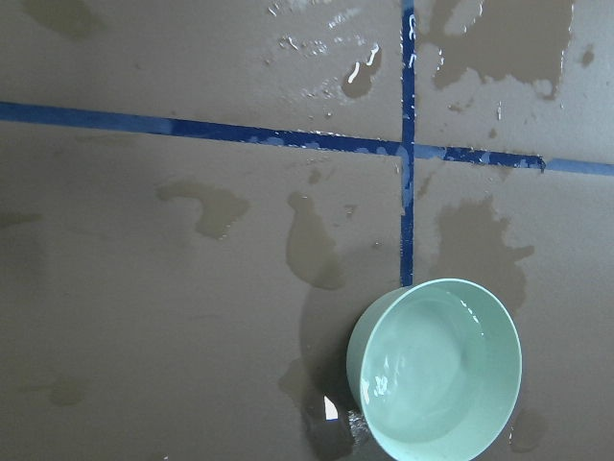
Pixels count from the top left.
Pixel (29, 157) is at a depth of 0.238 metres.
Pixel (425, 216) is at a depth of 0.322 metres.
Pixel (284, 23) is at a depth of 0.286 metres.
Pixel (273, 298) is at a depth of 0.284 metres.
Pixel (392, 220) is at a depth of 0.313 metres.
